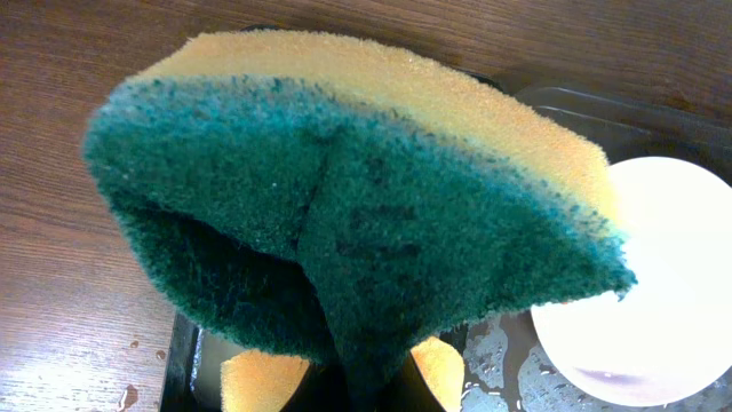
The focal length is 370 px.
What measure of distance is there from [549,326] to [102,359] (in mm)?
334

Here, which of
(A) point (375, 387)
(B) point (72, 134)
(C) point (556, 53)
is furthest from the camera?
(C) point (556, 53)

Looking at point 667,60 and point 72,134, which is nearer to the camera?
point 72,134

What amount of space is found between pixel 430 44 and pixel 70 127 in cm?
26.5

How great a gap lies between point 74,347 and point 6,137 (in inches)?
6.07

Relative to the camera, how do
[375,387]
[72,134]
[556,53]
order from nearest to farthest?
1. [375,387]
2. [72,134]
3. [556,53]

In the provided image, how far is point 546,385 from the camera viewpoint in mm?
294

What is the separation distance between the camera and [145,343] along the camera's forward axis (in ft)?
0.88

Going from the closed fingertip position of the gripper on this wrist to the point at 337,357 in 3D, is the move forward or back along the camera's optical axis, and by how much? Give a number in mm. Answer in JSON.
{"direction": "back", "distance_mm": 22}

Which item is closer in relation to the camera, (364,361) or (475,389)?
(364,361)

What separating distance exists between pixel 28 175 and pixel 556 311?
398mm

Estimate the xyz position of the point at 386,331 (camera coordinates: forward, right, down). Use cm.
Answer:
(6.8, 0.3, 2.3)

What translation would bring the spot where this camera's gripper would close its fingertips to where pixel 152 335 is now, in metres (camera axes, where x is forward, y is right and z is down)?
(0.174, -0.156, 0.061)

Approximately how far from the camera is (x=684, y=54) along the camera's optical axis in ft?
0.97

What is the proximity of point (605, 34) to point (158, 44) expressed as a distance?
0.34 m

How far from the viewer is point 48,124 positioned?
25.7cm

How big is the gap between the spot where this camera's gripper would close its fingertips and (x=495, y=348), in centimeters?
23.3

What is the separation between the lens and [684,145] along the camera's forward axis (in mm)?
294

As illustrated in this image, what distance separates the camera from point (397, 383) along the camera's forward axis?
0.211ft

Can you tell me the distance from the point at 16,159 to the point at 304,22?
22.3 cm

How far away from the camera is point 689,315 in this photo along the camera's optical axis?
298mm

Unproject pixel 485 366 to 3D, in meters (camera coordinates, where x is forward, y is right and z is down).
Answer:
(0.290, 0.092, 0.125)

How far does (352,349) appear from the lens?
6.9 cm

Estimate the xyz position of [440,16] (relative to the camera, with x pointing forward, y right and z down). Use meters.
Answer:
(0.277, 0.055, -0.142)

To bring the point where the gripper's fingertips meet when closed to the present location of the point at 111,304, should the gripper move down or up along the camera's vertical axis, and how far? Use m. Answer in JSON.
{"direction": "down", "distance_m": 0.037}

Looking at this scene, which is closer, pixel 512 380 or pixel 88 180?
pixel 88 180

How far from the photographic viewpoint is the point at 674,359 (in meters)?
0.30
